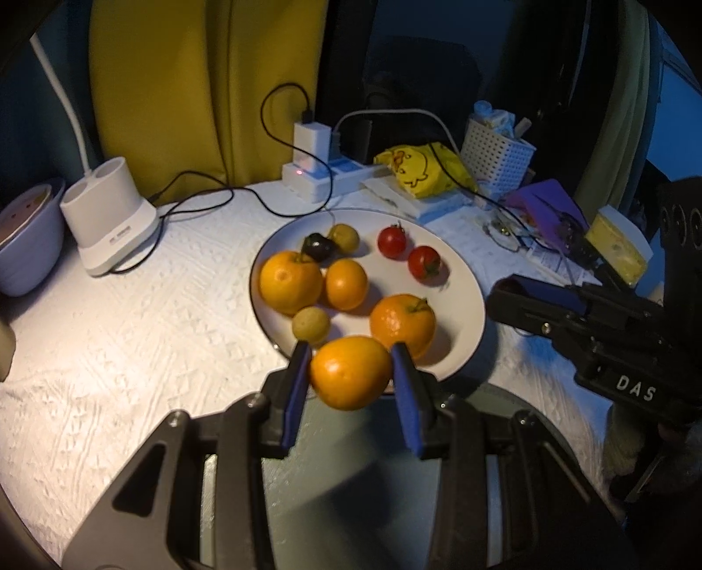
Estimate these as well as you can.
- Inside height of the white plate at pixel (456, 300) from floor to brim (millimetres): 24
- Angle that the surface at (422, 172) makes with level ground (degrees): 59
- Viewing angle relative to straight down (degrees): 43
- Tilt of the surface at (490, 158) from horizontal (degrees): 88
